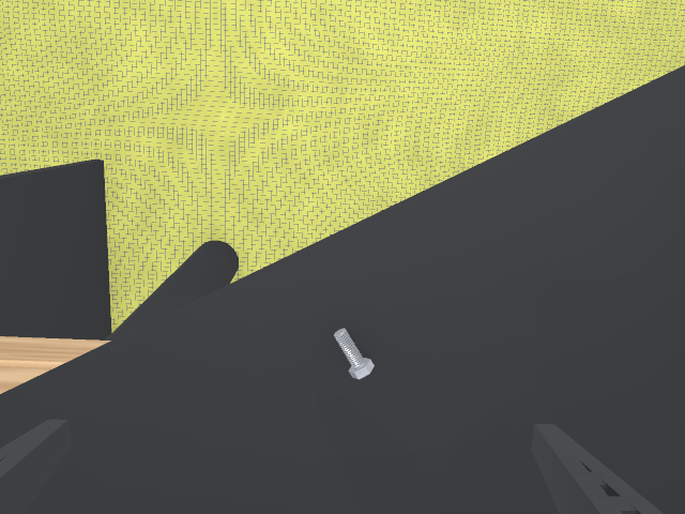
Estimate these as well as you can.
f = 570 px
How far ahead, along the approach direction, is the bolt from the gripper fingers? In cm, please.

11.9

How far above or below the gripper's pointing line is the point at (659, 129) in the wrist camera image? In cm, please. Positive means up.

5.5

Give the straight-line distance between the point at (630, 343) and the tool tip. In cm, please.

19.0

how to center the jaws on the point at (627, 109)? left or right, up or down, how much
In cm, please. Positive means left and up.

[-11.9, 6.3]

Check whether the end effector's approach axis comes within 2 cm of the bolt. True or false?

false

